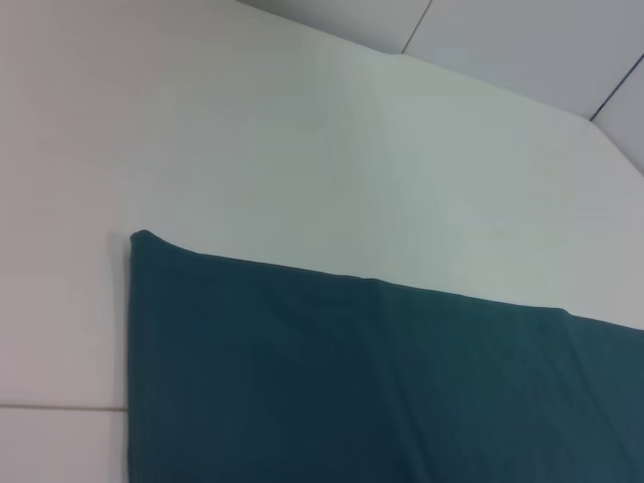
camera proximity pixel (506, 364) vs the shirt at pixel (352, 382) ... the shirt at pixel (352, 382)
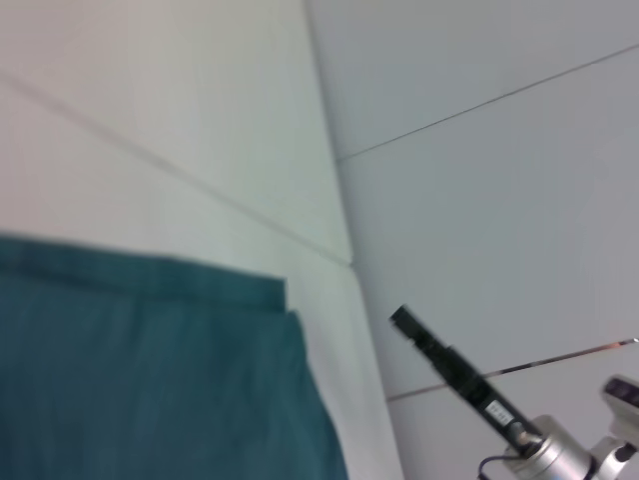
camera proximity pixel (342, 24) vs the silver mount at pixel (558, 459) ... the silver mount at pixel (558, 459)
